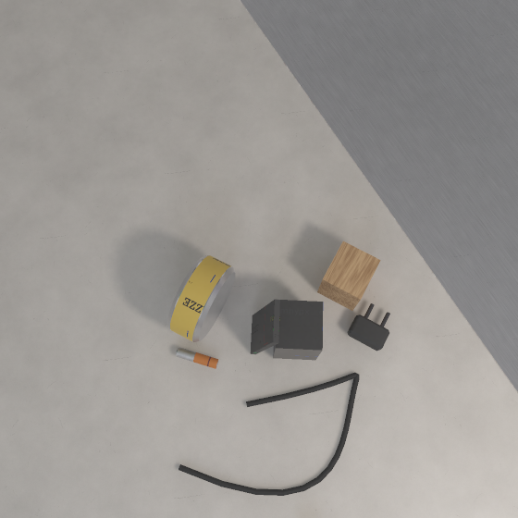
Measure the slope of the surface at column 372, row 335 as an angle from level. 1°
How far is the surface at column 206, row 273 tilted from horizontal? 23°
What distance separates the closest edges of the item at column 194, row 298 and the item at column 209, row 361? 0.6 inches
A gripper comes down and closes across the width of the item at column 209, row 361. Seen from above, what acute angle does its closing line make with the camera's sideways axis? 76°
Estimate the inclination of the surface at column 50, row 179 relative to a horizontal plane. 0°
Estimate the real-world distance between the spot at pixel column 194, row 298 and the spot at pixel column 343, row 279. 6.0 inches
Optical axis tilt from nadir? 18°
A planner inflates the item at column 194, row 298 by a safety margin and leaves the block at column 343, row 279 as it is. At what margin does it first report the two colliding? 3.5 inches
